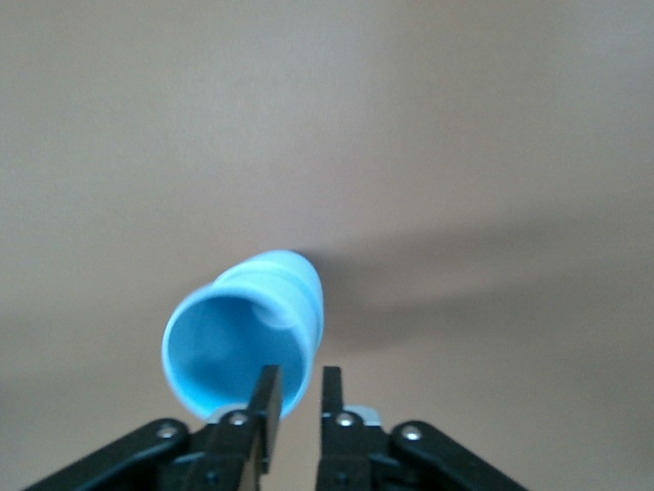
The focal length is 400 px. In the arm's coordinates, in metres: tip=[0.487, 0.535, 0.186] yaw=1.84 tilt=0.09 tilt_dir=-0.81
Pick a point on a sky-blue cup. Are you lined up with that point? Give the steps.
Sky-blue cup: pixel (258, 317)
Where the gripper would land: (315, 347)
Offset right in the picture ~ -0.058 m
Offset up in the picture ~ -0.021 m (as if seen from straight overhead; perspective puts the point's pixel above the landing spot)
Picture right, in the arm's axes = (cos(yaw), sin(yaw)) = (cos(1.84), sin(1.84)) = (-0.266, 0.964)
Picture up, in the arm's axes = (-sin(yaw), cos(yaw)) = (-0.964, -0.266)
Move = offset right * picture right + offset up * picture up = -0.058 * (-0.266, 0.964) + (-0.021) * (-0.964, -0.266) = (0.036, -0.050) m
Target = tip + move = (0.487, 0.535) + (0.036, -0.050) = (0.523, 0.485) m
Length of the move = sqrt(0.036**2 + (-0.050)**2) = 0.062 m
Lined up (within 0.02 m)? 0.062 >= 0.02, so no
